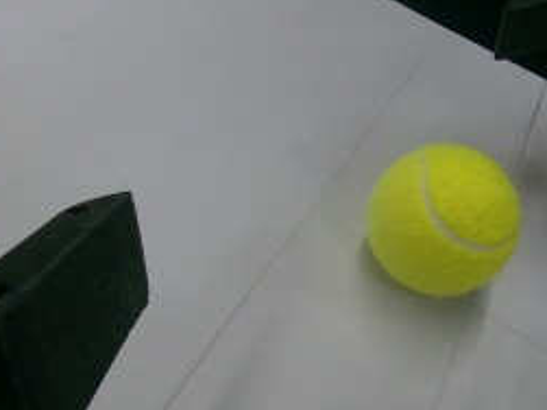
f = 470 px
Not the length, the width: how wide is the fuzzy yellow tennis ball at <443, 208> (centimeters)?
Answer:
That'd be about 6.1 centimeters.
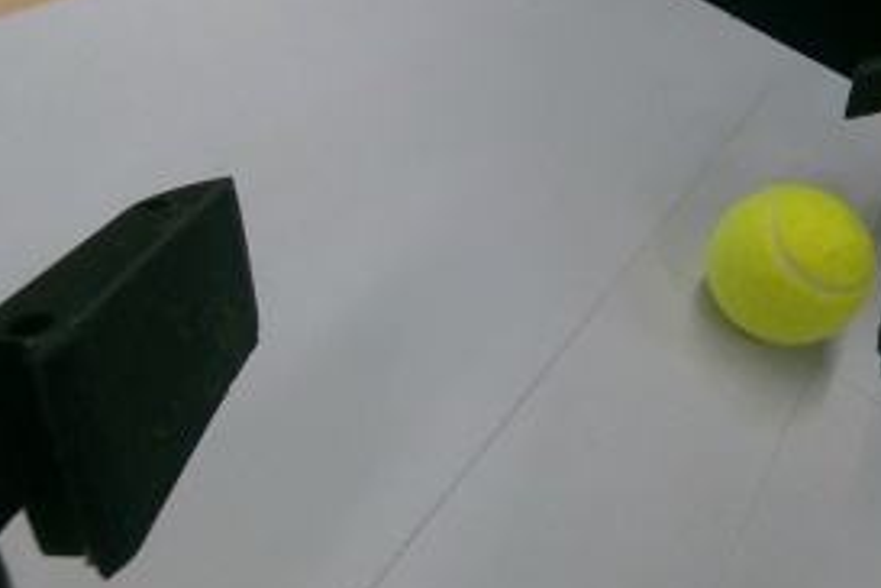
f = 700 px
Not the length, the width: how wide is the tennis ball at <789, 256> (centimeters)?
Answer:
That'd be about 6.3 centimeters.
